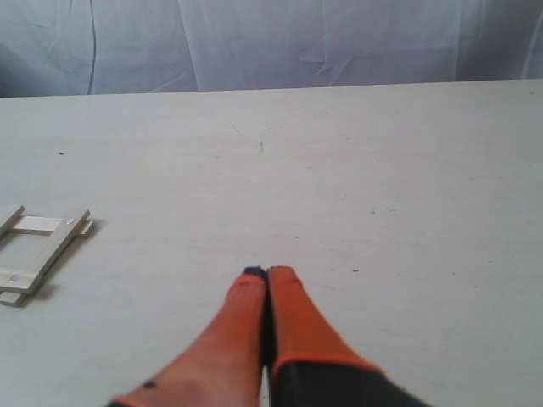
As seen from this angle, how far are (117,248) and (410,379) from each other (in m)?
0.273

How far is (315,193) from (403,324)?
0.168 metres

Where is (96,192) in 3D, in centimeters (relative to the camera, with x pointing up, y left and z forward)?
(-0.8, 19.5, 47.2)

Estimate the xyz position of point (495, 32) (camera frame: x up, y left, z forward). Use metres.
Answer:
(0.247, -0.364, 0.681)

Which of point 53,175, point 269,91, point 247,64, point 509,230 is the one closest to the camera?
point 509,230

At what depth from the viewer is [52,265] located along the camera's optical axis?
15.07 inches

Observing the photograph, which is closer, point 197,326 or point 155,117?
point 197,326

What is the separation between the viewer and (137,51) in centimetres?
78.9

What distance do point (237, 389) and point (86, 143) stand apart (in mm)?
567

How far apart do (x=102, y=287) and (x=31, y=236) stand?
112 millimetres

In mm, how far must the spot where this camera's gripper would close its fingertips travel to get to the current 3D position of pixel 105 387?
227

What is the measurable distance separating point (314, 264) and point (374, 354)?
9.2 cm

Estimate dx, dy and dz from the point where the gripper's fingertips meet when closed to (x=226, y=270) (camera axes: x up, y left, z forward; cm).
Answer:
(-4.2, 3.7, 24.3)

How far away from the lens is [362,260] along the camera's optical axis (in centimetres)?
36.0

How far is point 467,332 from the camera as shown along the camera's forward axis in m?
0.298

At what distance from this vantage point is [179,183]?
0.475 metres

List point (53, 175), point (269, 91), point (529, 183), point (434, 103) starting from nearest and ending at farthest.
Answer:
point (529, 183)
point (53, 175)
point (434, 103)
point (269, 91)

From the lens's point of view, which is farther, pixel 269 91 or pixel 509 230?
pixel 269 91

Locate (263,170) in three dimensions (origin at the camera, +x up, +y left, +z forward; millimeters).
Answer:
(17, 8, 481)

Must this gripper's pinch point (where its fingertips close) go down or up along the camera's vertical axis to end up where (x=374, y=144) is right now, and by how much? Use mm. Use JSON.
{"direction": "up", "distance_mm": 82}

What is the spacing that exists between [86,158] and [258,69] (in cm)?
36.8

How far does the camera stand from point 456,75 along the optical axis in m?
0.729

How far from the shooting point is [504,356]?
11.11 inches

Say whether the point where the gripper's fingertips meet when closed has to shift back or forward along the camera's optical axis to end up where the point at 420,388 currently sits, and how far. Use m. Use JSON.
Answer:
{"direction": "forward", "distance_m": 0.150}

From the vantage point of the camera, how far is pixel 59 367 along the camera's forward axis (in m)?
0.302

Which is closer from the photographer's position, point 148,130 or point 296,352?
point 296,352

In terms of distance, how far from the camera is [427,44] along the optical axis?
2.319ft
